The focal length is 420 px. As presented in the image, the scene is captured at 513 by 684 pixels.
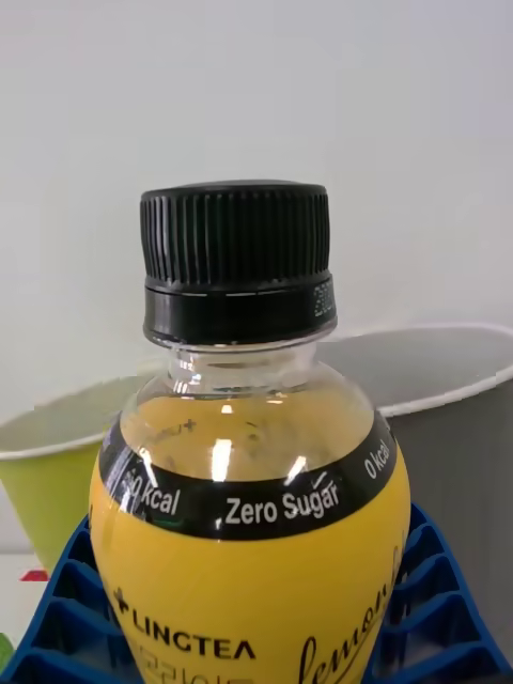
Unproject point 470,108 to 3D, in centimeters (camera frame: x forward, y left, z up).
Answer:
(32.0, -16.7, 18.1)

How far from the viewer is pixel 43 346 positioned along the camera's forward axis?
1.570 feet

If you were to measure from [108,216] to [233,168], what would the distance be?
5.45 inches

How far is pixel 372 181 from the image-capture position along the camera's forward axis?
1.150ft

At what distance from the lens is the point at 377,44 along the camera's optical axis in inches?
12.84

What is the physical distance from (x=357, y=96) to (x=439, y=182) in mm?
97

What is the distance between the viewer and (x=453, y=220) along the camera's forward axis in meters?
0.343

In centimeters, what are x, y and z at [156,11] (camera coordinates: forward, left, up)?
(37.3, 8.9, 29.9)

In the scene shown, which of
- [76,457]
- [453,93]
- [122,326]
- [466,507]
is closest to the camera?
[466,507]

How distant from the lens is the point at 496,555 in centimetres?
24.2

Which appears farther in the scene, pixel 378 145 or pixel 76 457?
pixel 378 145

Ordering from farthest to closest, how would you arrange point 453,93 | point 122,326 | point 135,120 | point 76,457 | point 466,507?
point 122,326
point 135,120
point 453,93
point 76,457
point 466,507

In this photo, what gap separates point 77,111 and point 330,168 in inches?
10.05

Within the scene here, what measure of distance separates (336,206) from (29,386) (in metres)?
0.400

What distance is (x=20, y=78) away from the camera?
1.345ft

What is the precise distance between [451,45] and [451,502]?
0.327m

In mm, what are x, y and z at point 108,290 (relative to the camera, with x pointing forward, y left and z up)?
(441, 155, 56)

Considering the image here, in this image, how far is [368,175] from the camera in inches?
13.80

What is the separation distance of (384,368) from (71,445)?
0.250 metres

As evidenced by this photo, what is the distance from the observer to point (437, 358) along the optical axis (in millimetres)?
324

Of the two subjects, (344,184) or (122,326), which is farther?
(122,326)

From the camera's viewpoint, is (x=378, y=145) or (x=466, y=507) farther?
(x=378, y=145)

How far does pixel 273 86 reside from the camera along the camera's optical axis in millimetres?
359
